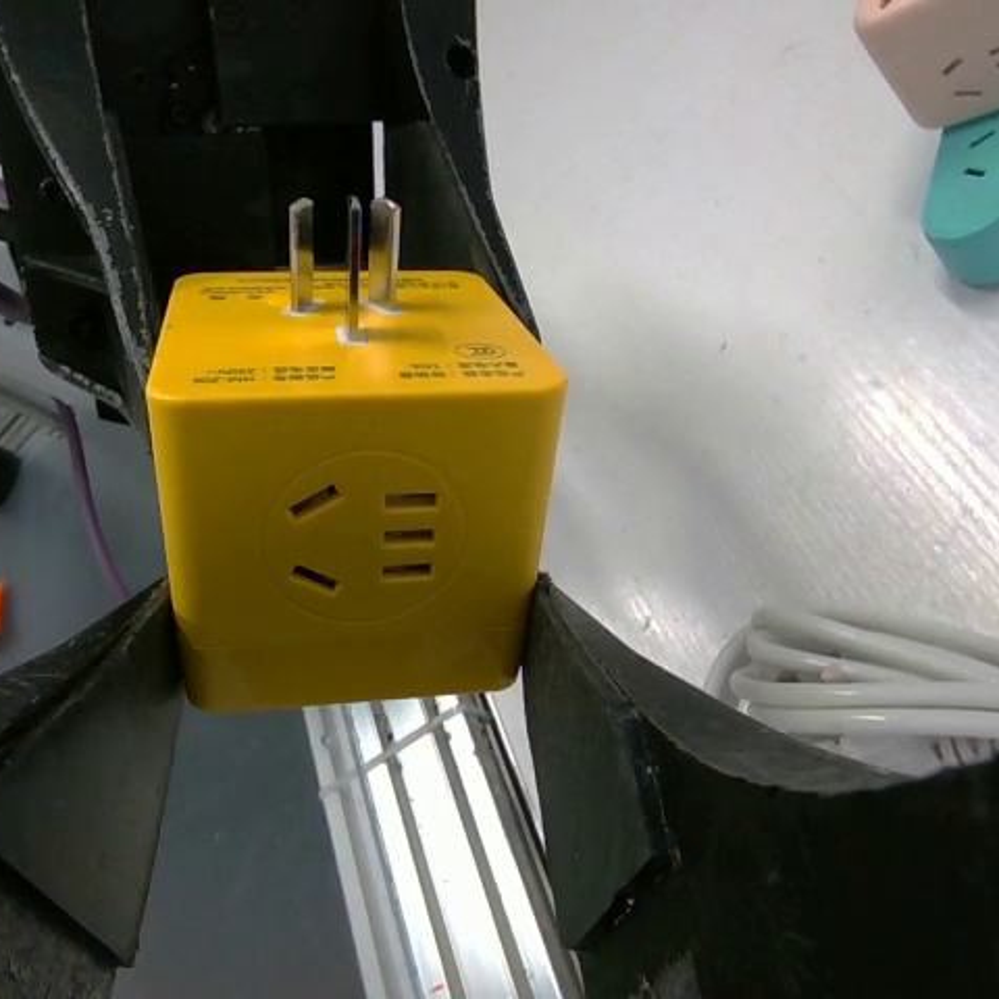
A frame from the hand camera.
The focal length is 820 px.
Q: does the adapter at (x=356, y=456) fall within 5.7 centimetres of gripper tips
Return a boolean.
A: True
